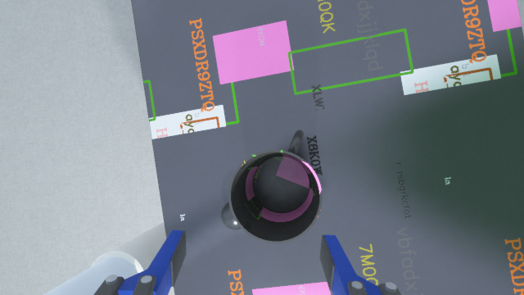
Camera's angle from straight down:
7°
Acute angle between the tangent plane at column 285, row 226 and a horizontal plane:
87°
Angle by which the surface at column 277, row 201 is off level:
0°
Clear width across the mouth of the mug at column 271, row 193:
9.0 cm
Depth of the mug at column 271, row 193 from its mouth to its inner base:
11.1 cm
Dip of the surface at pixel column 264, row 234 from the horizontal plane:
89°
